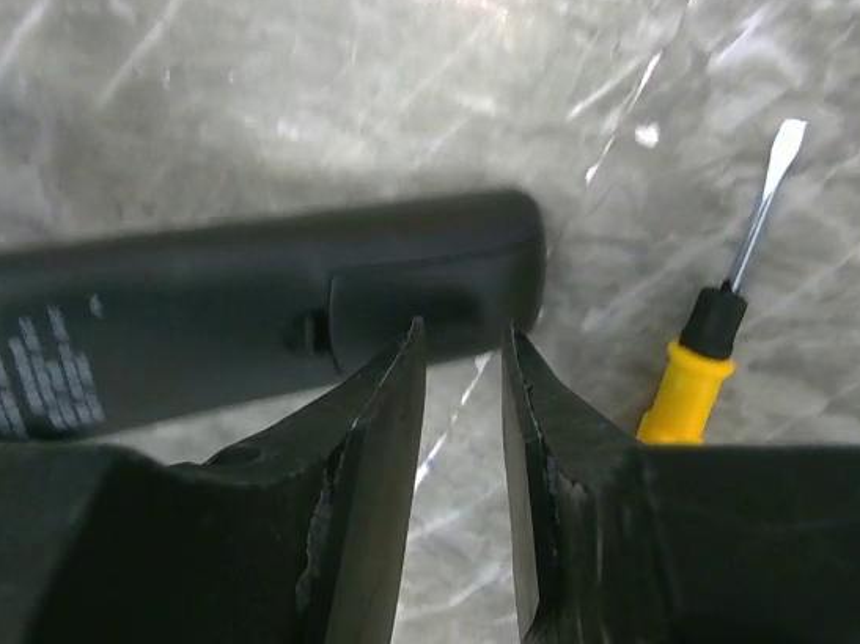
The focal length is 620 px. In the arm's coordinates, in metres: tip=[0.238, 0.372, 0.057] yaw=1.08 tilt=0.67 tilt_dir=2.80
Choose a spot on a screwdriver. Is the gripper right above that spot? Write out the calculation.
Screwdriver: at (700, 365)
Where the gripper would land: (465, 332)
Offset right in the image ≈ 0.063 m
Offset up in the image ≈ -0.015 m
Image right, in the arm's axes = (cos(yaw), sin(yaw)) = (cos(1.08), sin(1.08)) = (0.471, 0.882)
Image up, in the arm's axes = (-sin(yaw), cos(yaw)) = (-0.882, 0.471)
Move = offset right × image right + offset up × image up = 0.063 × (0.471, 0.882) + (-0.015) × (-0.882, 0.471) = (0.043, 0.049) m
Goal = tip + move = (0.238, 0.372) + (0.043, 0.049) = (0.281, 0.421) m
Length of the move = √(0.043² + 0.049²) = 0.065 m
Lined up (within 0.02 m)? 0.065 ≥ 0.02, so no
